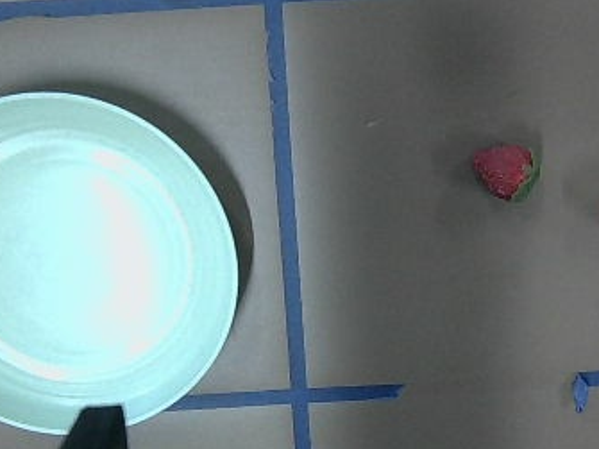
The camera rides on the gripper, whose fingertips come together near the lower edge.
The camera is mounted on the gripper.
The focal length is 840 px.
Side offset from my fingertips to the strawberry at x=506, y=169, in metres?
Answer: 0.083 m to the right
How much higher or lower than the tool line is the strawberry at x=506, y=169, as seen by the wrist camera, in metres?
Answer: 0.008 m up
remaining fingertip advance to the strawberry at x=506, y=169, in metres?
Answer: 0.295 m
